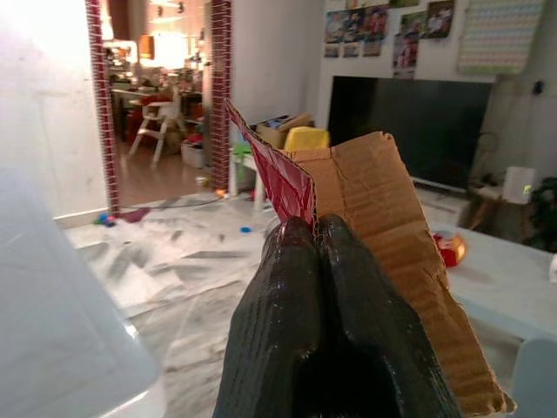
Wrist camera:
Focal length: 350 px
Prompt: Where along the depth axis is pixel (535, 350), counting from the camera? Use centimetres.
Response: 50.2 cm

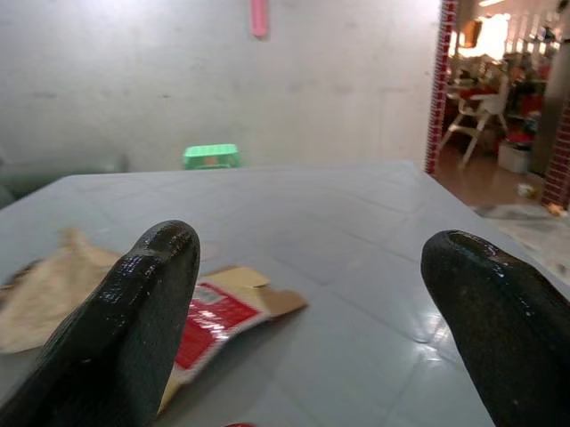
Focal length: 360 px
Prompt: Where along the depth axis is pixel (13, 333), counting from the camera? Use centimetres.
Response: 26.6 cm

